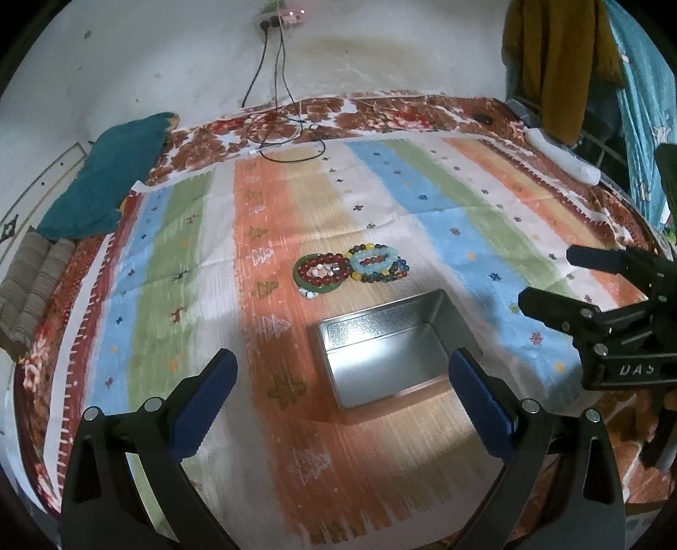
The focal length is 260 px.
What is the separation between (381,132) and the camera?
766 millimetres

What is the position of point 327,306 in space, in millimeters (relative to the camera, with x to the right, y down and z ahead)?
(-20, 36, 335)

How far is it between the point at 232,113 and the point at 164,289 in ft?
2.739

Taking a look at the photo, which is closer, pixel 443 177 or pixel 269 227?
pixel 269 227

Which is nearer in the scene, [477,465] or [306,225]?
[477,465]

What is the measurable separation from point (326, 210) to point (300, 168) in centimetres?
19.4

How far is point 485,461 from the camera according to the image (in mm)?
187

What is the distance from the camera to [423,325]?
301 millimetres

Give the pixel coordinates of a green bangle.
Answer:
(301,281)

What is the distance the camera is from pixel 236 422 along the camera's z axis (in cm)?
22.8

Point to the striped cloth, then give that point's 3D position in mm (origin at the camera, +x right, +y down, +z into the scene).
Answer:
[444, 220], at (189, -109, 449)

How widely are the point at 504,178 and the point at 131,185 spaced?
108.9 centimetres

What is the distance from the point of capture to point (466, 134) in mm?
813

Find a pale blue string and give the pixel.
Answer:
(375, 256)

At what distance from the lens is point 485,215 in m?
0.472

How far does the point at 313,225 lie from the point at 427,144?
532mm

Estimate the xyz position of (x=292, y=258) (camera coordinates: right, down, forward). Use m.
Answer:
(-0.078, -0.032, 0.392)

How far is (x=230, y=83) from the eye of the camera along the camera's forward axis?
0.725 meters

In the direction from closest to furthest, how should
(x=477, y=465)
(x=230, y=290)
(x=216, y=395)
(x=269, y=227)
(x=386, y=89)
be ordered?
(x=216, y=395) → (x=477, y=465) → (x=230, y=290) → (x=269, y=227) → (x=386, y=89)

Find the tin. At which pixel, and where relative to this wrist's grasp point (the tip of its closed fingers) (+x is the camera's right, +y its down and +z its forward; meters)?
[394, 351], offset (0.059, 0.048, 0.155)

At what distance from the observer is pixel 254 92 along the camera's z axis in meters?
0.789
